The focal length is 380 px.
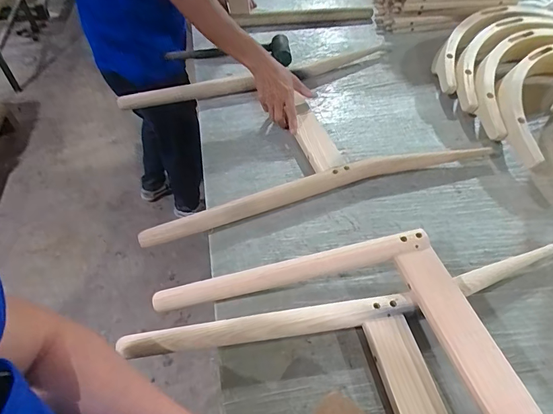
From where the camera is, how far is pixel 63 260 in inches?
57.89

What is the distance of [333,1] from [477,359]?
1158 mm

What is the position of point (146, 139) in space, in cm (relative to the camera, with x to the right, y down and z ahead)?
(-48.3, -25.2, 141.6)

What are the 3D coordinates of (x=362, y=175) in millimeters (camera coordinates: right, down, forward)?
(165, -61, 729)

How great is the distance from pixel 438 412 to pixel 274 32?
3.226 ft

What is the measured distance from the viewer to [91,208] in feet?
5.416

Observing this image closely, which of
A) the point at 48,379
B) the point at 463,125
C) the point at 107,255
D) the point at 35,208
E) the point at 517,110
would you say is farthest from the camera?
the point at 35,208

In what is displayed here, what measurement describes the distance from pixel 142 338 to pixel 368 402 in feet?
1.027

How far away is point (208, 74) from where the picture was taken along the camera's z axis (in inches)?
40.12

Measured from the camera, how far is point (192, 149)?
4.913ft

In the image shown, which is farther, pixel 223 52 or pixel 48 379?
pixel 223 52

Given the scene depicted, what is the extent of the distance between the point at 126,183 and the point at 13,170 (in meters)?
0.469

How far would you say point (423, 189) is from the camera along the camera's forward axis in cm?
72.9

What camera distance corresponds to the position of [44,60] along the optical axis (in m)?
1.994

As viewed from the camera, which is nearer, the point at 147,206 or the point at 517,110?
the point at 517,110

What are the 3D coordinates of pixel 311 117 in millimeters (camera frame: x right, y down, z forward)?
(77, -196, 831)

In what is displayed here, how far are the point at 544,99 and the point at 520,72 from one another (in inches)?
4.87

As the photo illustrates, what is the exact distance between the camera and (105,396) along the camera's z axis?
1.194ft

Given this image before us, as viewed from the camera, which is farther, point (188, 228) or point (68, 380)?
point (188, 228)

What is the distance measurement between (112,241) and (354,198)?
1157 millimetres

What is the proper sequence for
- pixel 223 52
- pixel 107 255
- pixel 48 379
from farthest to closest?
pixel 107 255
pixel 223 52
pixel 48 379

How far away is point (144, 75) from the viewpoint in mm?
1003

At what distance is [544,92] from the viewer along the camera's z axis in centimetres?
90.0
